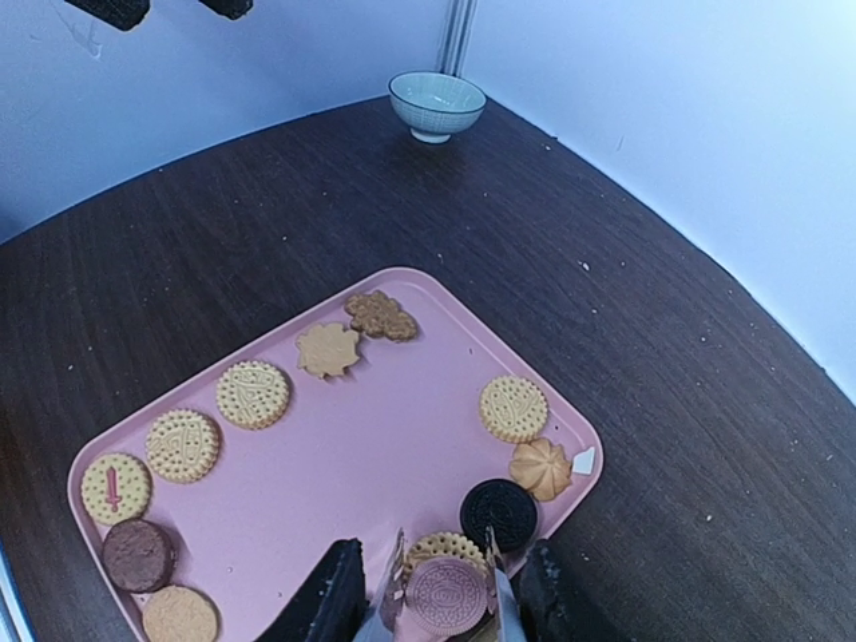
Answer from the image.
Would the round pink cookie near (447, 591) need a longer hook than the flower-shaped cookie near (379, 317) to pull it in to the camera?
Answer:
No
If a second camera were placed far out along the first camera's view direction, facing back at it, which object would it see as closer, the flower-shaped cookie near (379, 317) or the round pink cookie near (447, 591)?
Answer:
The flower-shaped cookie
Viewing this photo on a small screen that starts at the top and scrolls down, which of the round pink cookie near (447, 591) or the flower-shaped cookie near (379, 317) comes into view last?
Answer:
The round pink cookie
